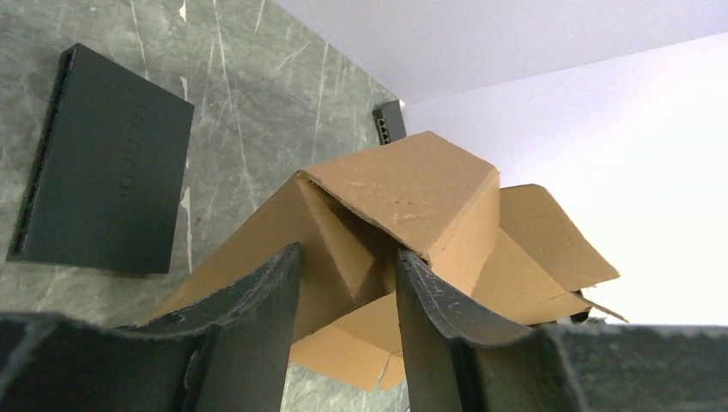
Q1. If the goal is clearance from the black rectangle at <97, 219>, is the correct sideways move for the gripper right or left?
A1. Right

Q2. Quick check: is the end effector to the left of the box at <529, 275>?
A2. Yes

